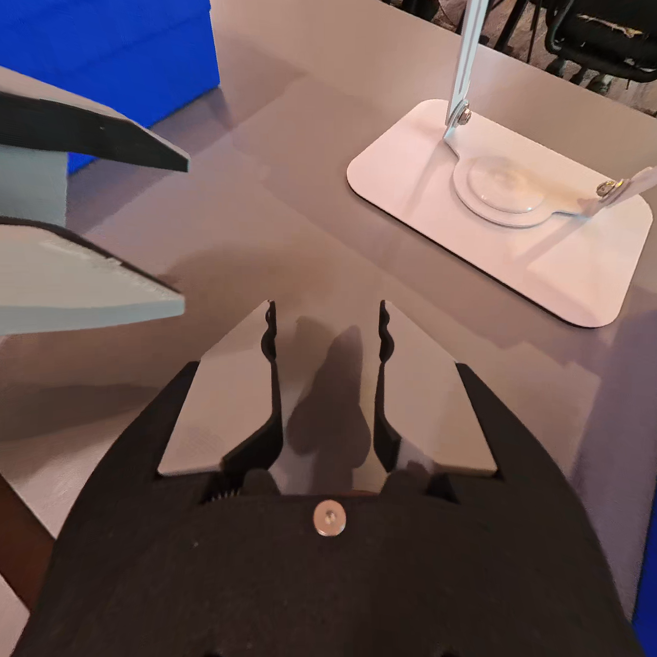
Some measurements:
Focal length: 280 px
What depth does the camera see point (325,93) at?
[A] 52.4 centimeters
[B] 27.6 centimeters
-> B
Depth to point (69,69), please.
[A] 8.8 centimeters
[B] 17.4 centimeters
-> B
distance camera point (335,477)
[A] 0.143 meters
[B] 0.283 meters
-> A
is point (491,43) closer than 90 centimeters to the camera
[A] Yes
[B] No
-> B
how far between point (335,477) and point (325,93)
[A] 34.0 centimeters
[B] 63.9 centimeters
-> A
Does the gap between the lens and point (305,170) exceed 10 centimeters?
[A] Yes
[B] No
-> A
